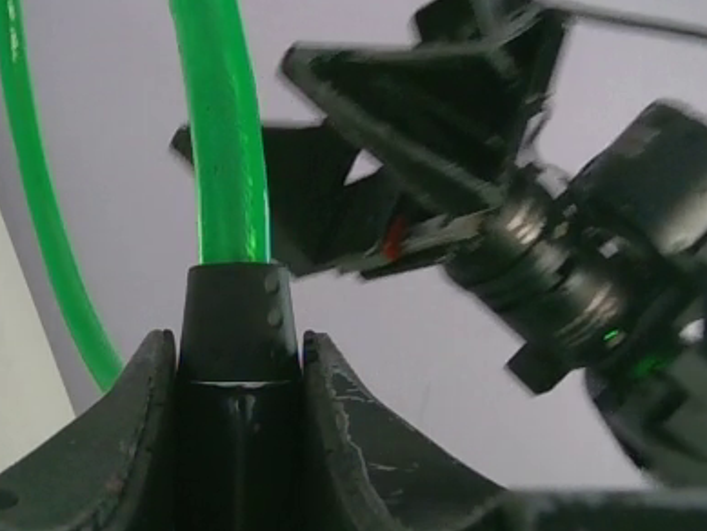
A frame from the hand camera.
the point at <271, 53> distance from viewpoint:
74 cm
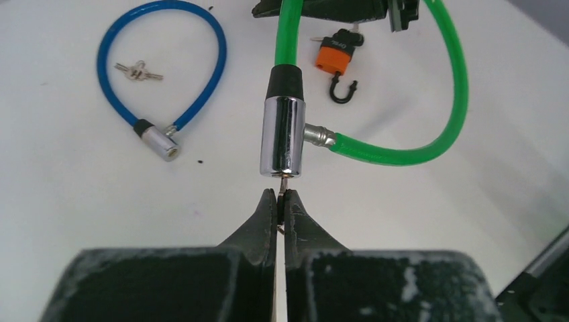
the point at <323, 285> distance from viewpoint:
3 cm
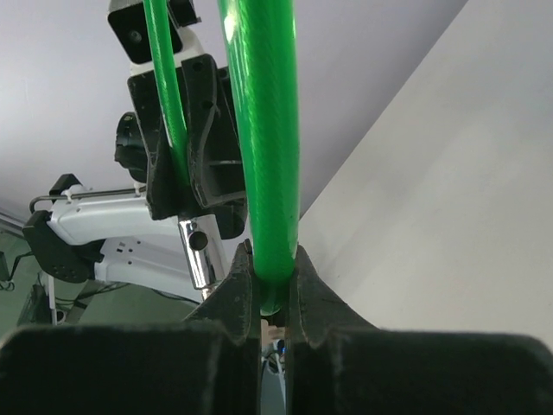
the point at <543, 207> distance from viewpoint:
38 cm
